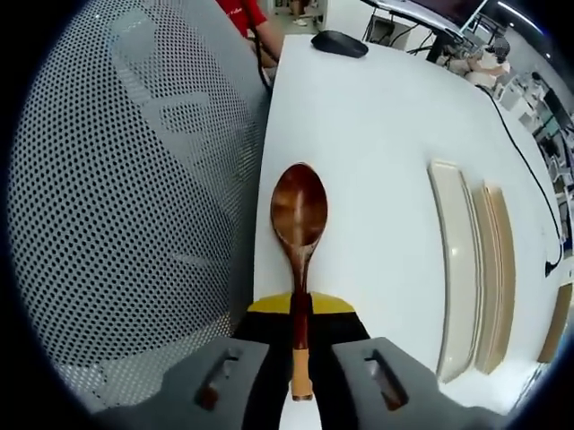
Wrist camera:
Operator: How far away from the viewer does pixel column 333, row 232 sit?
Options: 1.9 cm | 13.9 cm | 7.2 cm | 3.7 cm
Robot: 13.9 cm
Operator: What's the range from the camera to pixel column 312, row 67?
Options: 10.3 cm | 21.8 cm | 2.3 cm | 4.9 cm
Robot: 21.8 cm
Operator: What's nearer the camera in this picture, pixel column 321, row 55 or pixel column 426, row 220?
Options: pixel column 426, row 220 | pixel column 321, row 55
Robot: pixel column 426, row 220
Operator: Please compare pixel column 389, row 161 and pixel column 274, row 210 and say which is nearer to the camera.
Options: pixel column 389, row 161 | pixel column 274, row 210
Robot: pixel column 274, row 210
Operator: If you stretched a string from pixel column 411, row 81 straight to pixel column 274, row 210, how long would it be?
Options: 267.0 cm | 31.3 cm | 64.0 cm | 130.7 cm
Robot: 31.3 cm
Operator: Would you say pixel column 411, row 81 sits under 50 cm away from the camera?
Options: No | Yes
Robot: Yes
